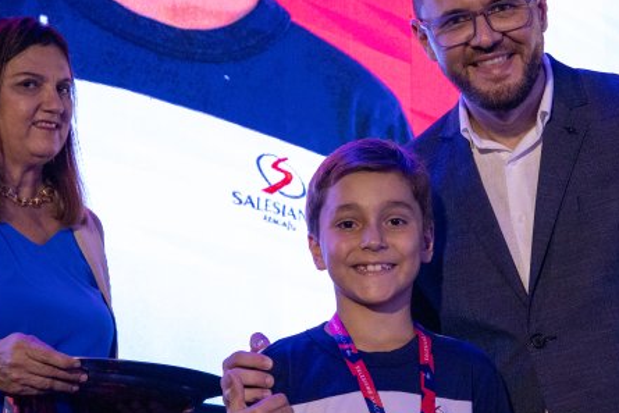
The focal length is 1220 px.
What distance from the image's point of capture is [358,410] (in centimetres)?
191

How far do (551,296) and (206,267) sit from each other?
136 centimetres

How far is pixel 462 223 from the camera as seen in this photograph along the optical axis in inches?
85.1

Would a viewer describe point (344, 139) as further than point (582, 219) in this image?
Yes

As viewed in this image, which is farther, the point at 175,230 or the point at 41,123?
the point at 175,230

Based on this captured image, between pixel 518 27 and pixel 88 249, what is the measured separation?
0.91 metres

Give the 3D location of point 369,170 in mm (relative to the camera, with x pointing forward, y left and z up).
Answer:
(2097, -103, 62)

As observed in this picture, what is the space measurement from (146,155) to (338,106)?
30.4 inches

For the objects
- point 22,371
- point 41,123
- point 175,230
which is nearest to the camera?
point 22,371

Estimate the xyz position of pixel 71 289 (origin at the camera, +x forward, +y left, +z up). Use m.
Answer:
(2.23, 0.43, -0.15)

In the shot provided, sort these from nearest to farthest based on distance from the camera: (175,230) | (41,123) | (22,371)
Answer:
(22,371) < (41,123) < (175,230)

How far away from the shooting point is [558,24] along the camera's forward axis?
4.51 metres

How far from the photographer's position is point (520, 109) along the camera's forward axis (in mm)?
2164

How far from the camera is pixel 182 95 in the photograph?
3261mm

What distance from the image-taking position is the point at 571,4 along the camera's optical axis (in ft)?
15.1

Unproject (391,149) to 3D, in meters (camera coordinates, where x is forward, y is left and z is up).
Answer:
(2.15, -0.14, 0.10)

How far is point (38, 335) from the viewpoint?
7.03 feet

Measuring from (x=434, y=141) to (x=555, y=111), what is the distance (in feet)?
0.89

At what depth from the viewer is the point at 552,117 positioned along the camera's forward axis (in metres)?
2.14

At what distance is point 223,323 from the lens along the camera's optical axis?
3234 mm

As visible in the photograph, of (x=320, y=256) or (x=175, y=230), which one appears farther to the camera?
(x=175, y=230)

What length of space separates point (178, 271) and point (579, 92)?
4.32 ft

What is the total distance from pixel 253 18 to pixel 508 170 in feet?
4.87
